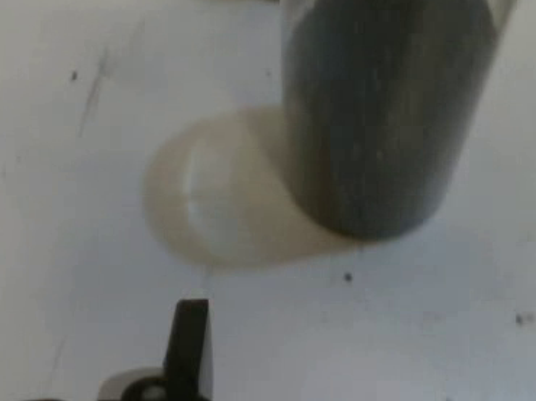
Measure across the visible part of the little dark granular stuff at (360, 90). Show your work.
Actual size ≈ 6.1 cm
Opposite edges: (284, 64), (466, 128)
Apparent size = √((466 − 284)² + (128 − 64)²) = 193 px
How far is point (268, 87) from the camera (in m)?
0.359
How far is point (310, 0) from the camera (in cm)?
22.2
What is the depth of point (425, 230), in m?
0.325
